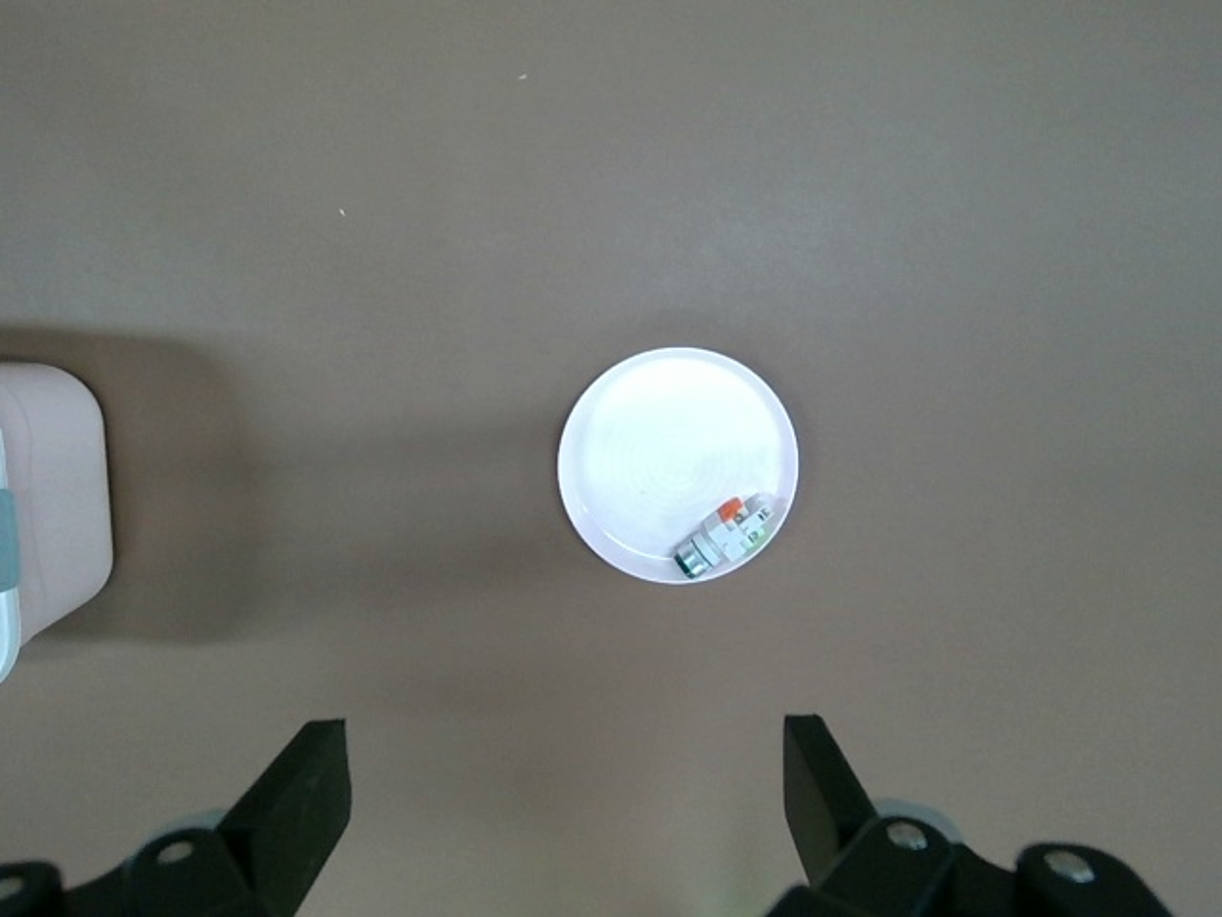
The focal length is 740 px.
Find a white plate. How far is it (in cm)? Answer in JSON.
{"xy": [676, 430], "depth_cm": 57.5}
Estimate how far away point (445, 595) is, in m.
0.61
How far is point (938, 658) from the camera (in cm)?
60.8
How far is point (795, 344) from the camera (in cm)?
56.6
